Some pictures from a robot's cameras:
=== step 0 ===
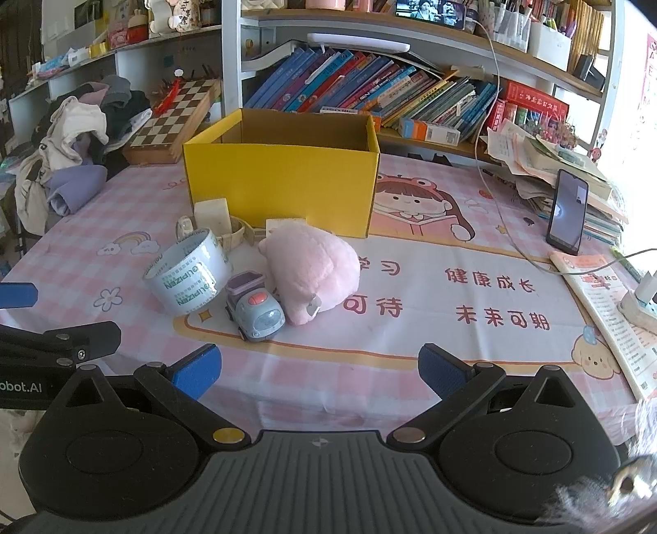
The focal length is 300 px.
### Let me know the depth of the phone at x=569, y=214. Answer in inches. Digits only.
16.3

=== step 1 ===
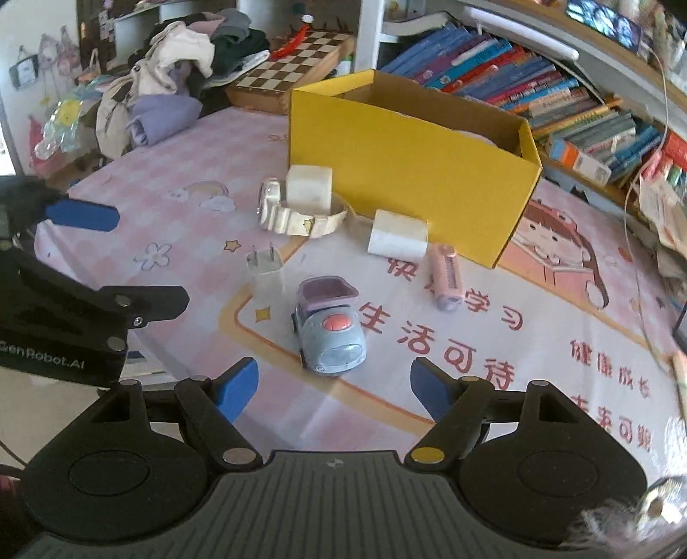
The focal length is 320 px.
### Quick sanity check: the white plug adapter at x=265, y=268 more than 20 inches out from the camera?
no

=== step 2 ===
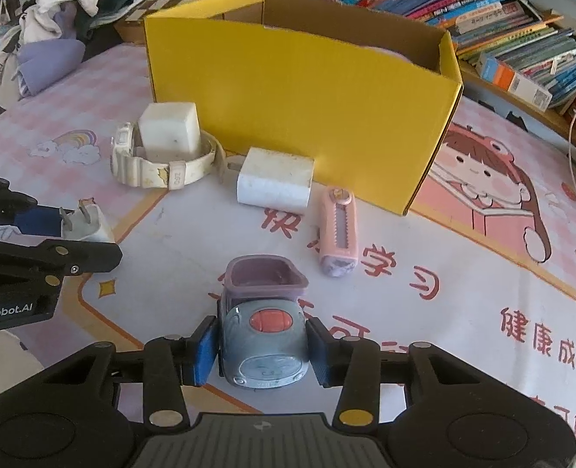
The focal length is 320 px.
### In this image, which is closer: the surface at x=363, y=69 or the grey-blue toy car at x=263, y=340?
grey-blue toy car at x=263, y=340

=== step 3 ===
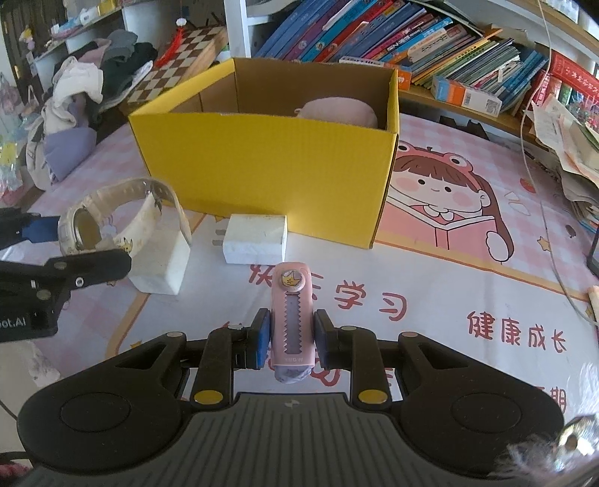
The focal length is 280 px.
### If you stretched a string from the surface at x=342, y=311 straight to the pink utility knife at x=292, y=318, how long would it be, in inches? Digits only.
3.4

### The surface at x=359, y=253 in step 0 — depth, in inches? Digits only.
14.7

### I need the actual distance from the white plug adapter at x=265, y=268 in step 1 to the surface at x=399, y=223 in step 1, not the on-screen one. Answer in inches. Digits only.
5.0

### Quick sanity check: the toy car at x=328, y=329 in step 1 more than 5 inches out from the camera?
yes

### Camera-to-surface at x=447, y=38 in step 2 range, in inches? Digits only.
10.2

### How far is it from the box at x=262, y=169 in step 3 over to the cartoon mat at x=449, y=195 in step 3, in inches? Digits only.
9.3

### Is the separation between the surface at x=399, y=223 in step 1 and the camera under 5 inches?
no

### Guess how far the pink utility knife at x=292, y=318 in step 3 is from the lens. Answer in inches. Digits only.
5.5

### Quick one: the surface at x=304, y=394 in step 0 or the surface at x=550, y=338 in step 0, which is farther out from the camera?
surface at x=550, y=338 in step 0

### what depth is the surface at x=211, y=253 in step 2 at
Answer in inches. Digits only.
8.2

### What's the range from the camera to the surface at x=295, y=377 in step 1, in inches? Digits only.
8.1

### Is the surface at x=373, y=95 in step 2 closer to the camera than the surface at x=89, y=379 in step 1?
no

